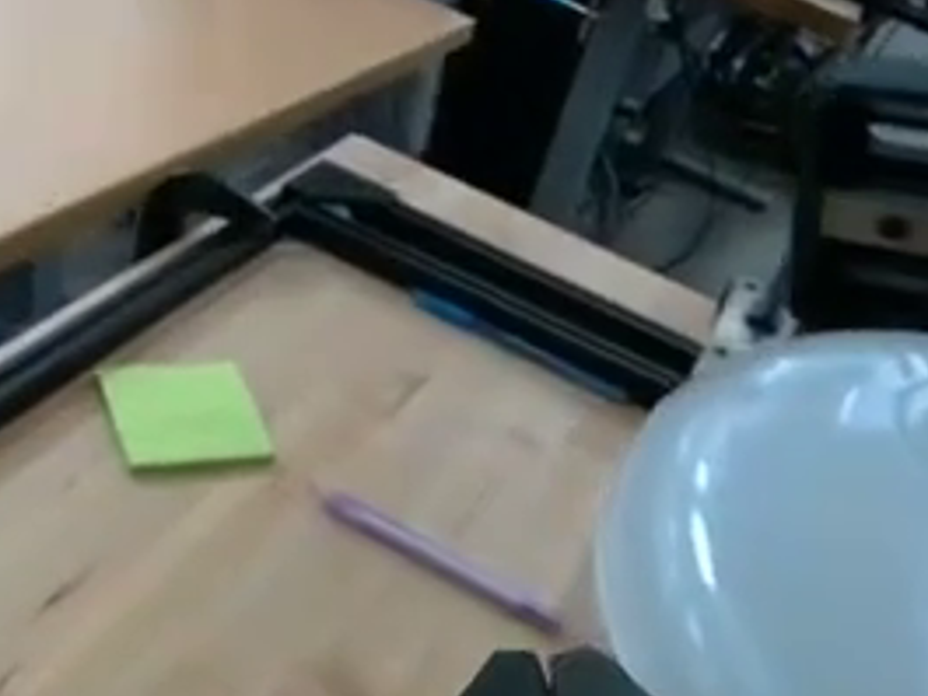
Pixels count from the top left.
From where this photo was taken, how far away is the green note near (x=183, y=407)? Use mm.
584 millimeters
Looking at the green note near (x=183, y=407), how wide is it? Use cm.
7.5 centimeters
